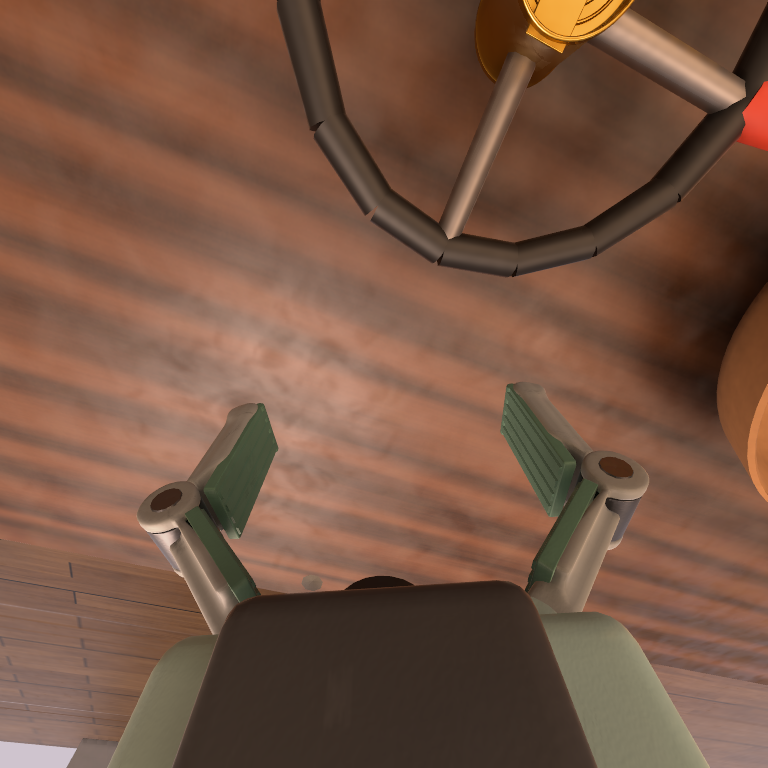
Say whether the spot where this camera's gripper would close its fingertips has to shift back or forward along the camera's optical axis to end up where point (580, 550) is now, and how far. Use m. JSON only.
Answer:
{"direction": "back", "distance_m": 0.066}

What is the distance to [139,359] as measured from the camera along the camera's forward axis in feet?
0.774

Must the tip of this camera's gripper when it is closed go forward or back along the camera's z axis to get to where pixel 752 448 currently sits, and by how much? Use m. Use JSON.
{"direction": "forward", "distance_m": 0.053}

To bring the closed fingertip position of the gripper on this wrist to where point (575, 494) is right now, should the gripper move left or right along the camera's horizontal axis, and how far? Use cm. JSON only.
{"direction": "right", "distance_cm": 4.7}

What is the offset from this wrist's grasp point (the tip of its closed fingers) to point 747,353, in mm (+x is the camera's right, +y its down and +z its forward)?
(209, -31, 51)

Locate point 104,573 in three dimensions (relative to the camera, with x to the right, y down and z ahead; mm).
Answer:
(-1387, 940, 1606)

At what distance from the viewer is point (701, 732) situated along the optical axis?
108.78 inches

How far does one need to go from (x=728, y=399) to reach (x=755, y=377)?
0.032 metres

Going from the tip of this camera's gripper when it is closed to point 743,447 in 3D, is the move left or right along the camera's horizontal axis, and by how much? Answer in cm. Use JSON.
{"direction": "right", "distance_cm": 21.7}

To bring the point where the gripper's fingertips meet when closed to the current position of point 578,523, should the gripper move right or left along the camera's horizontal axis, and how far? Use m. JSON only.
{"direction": "right", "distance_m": 0.044}

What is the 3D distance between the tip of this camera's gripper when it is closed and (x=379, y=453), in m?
0.152

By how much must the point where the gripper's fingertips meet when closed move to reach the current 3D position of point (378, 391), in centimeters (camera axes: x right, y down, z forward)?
(-0.5, -0.8, 11.5)

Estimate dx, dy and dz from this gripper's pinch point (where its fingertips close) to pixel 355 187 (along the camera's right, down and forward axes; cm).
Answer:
(-1.3, -9.7, 0.2)

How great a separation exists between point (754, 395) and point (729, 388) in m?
0.026

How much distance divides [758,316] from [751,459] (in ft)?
0.277

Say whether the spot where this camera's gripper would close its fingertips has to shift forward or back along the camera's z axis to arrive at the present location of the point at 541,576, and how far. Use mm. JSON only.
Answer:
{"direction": "back", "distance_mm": 66}

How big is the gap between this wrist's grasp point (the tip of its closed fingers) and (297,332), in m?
0.121

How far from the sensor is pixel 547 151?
0.178m

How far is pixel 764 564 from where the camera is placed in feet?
1.190

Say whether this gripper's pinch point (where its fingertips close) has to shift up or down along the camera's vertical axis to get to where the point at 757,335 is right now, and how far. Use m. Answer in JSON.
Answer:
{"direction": "up", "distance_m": 0.041}
